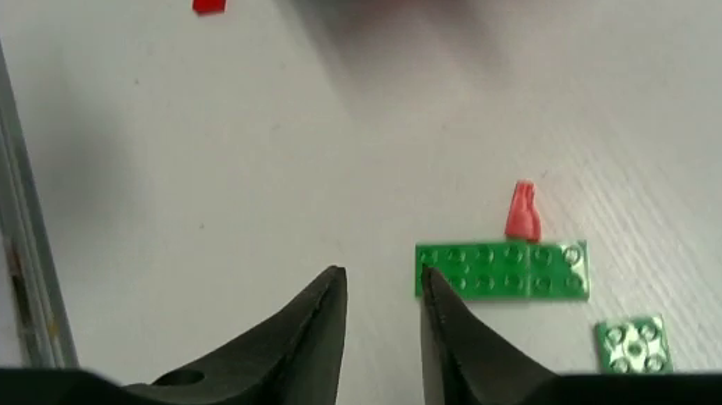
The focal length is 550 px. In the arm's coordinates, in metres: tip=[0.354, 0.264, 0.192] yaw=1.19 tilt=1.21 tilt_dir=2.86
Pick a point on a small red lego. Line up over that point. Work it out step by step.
Small red lego: at (208, 2)
Going straight down, the gripper lands at: (477, 341)
Offset right in the image ≈ -0.200 m
Offset up in the image ≈ 0.263 m
Image right, in the arm's axes = (cos(yaw), sin(yaw)) = (cos(1.19), sin(1.19)) = (0.372, 0.928)
Image up, in the arm's axes = (-sin(yaw), cos(yaw)) = (-0.928, 0.372)
Move = offset right · image right + offset up · image up = -0.200 · (0.372, 0.928) + 0.263 · (-0.928, 0.372) = (-0.318, -0.088) m
Target = tip + move = (0.354, 0.264) + (-0.318, -0.088) = (0.036, 0.176) m
Distance to move = √((-0.318)² + (-0.088)²) = 0.330 m
Lined up already (within 0.02 m)? 0.330 ≥ 0.02, so no
